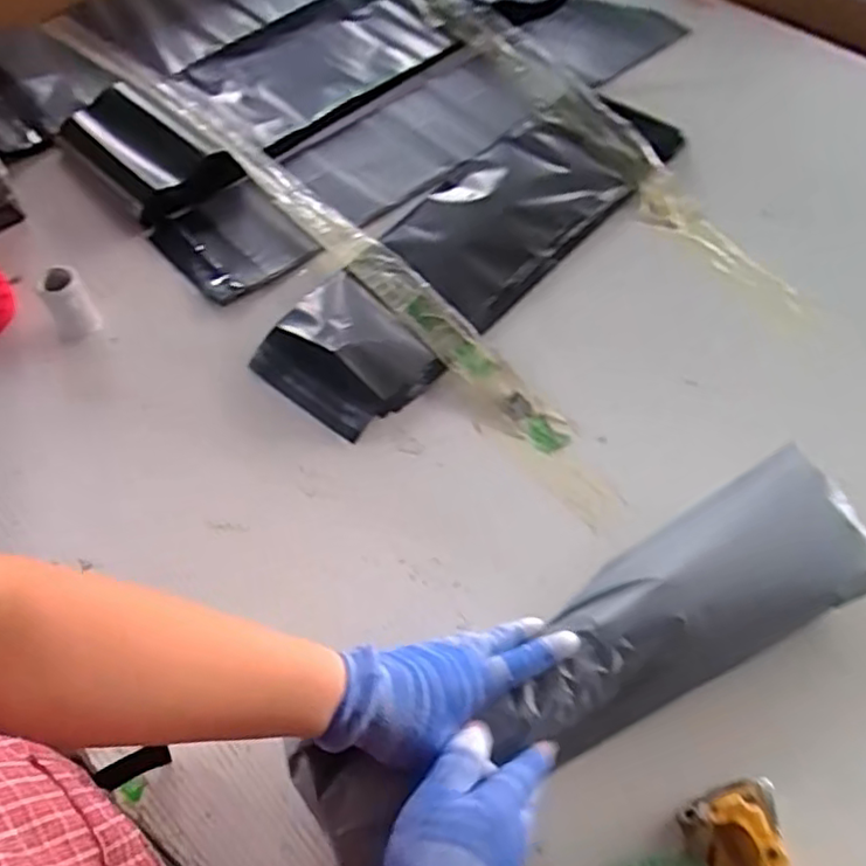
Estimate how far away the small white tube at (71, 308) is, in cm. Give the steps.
Endpoints: (50, 267), (85, 338)
Actual span ≈ 8.0 cm
Span in the image = sqrt((85 - 50)^2 + (338 - 267)^2) = 79 px
Focal length ≈ 700 px
Depth = focal length * actual span / span in the image = 700 * 8.0 / 79 = 70.9 cm
